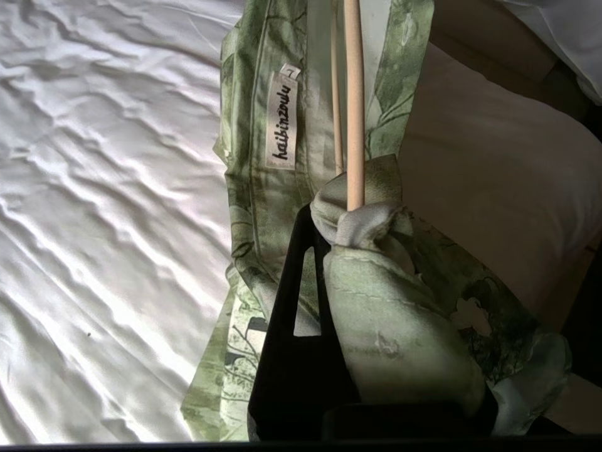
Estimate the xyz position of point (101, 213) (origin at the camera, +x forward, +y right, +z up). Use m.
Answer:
(0.471, -0.234, 0.015)

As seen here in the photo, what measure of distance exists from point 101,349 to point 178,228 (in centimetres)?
14.8

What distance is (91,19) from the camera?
59.7cm

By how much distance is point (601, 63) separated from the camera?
975 mm

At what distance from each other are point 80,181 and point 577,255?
2.056ft

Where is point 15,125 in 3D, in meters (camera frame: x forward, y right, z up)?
(0.521, -0.369, 0.130)

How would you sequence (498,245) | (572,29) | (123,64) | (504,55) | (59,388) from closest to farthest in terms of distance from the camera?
(59,388)
(498,245)
(123,64)
(572,29)
(504,55)

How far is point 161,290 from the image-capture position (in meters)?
0.433

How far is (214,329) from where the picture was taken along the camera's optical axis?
0.414m

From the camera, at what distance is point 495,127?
1.746 feet

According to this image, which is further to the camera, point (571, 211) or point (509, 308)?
point (571, 211)

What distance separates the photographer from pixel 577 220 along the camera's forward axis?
20.09 inches

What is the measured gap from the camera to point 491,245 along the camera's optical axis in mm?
474

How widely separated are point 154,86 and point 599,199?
61.2cm

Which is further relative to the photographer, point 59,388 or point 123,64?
point 123,64

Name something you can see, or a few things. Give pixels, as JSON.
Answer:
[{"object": "shirt", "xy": [402, 314]}, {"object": "white neck label", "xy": [283, 119]}]

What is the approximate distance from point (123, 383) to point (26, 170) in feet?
0.968

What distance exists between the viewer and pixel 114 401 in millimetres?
386
